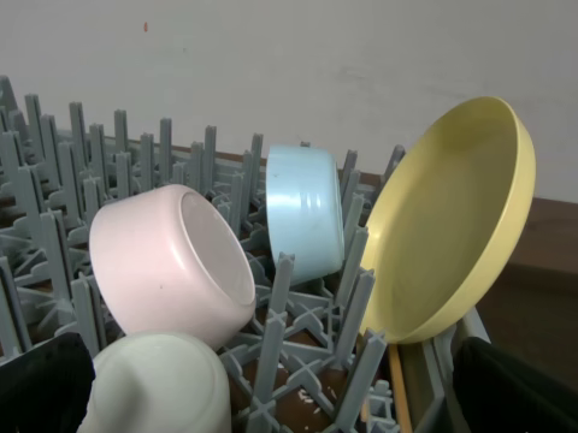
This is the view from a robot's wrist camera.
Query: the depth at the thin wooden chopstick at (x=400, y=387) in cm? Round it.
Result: 27 cm
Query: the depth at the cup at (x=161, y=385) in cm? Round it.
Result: 14 cm
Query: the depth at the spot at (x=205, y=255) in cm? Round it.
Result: 22 cm
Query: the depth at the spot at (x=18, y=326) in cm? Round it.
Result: 24 cm
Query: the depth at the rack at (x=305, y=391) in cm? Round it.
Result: 27 cm
